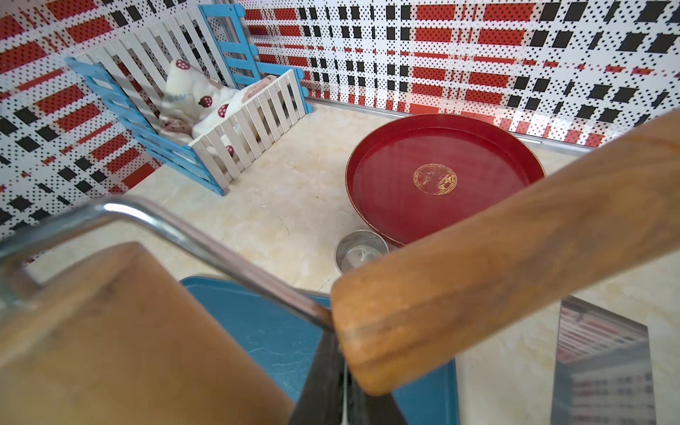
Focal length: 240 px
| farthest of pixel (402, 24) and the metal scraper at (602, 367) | Pixel (402, 24) |
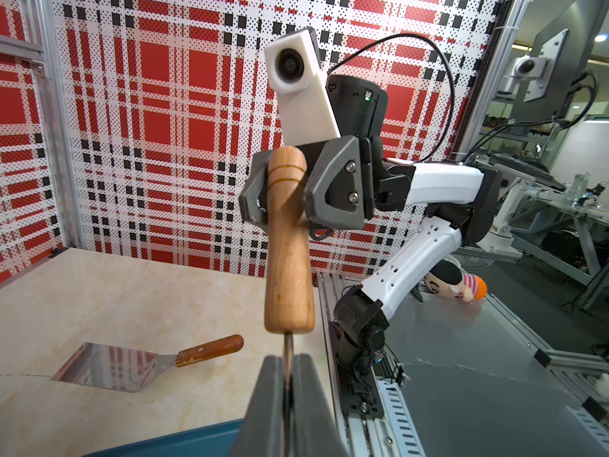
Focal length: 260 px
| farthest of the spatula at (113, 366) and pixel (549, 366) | Pixel (549, 366) |
